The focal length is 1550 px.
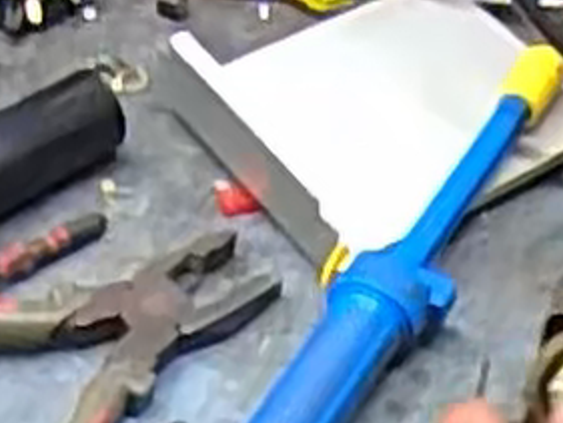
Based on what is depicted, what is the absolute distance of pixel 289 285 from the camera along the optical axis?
1.930 ft

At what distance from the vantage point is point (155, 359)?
54.9 centimetres

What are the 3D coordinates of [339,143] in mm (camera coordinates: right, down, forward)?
(26, -30, 695)

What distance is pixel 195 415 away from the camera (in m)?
0.546

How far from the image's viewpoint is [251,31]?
72.2cm

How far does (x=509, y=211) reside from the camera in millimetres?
624

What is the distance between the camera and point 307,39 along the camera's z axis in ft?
2.331

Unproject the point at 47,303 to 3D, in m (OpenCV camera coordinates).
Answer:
(-0.084, 0.033, 0.555)

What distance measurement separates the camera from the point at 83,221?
1.998ft

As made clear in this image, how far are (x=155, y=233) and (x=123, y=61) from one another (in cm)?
10.5

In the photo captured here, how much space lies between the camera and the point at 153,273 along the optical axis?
0.578 metres

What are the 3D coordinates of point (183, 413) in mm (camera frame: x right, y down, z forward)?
(-34, 71, 546)

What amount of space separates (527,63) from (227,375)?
0.669ft

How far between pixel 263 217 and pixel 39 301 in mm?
105

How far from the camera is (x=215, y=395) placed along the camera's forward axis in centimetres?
55.4
